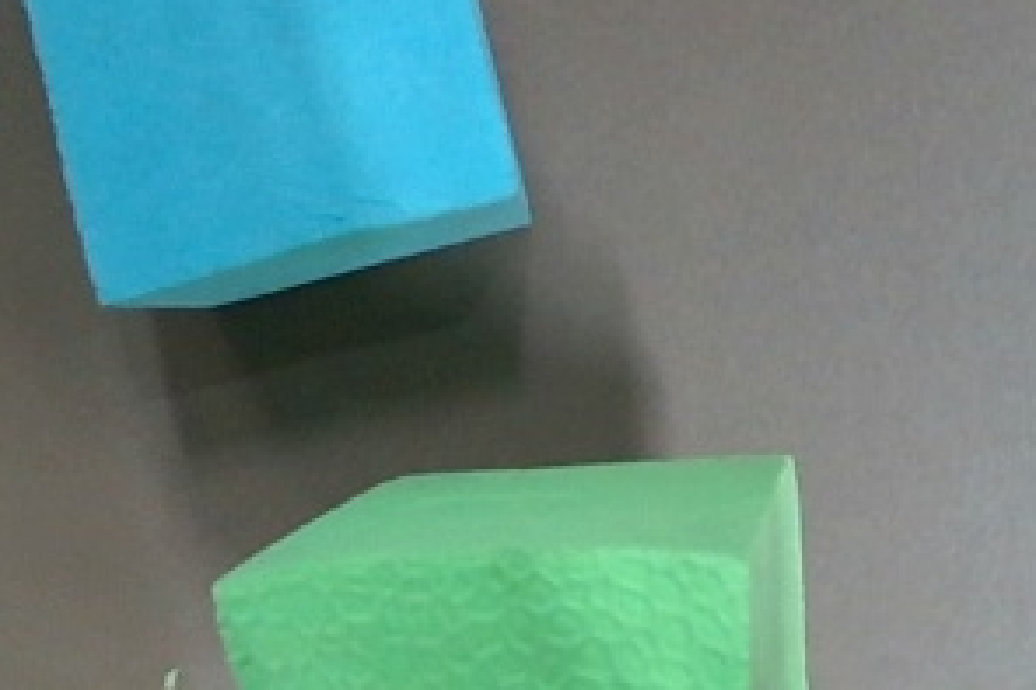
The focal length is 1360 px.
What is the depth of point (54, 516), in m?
0.252
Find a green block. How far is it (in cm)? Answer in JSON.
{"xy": [519, 667], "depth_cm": 14.0}
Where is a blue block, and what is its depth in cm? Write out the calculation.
Location: (278, 117)
Endpoints: (55, 116), (476, 12)
Apparent size = √((476 - 55)² + (116 - 12)²) = 434 px
True size ≈ 6.1 cm
Depth = focal length × true size / apparent size = 1360 × 6.1 / 434 = 19.1 cm
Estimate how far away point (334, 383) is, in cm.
25.0
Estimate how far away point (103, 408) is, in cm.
25.2
